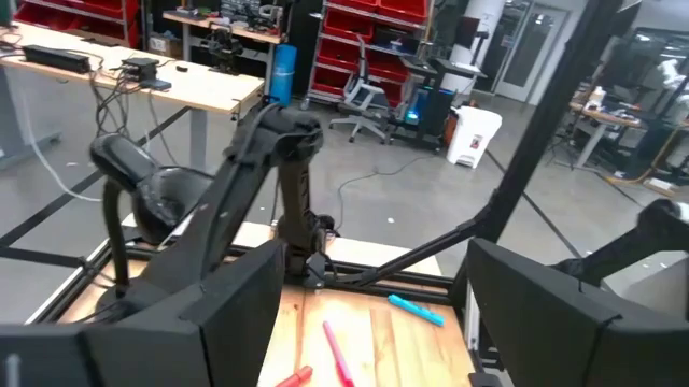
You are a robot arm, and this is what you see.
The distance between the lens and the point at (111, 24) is 394.9 cm.
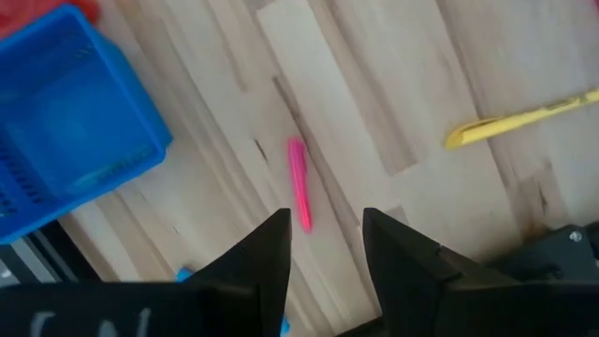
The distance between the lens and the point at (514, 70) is 25.6 cm.
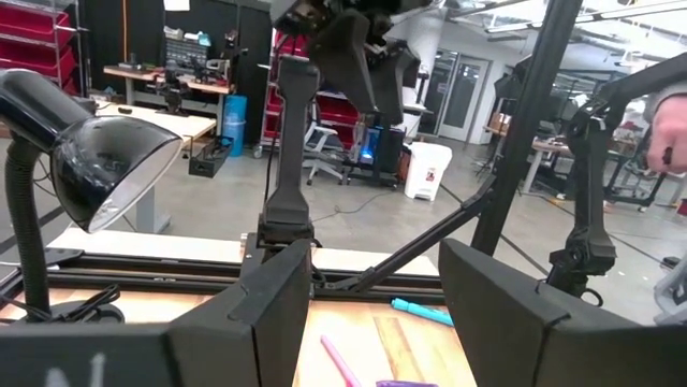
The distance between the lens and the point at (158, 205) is 268.7 cm.
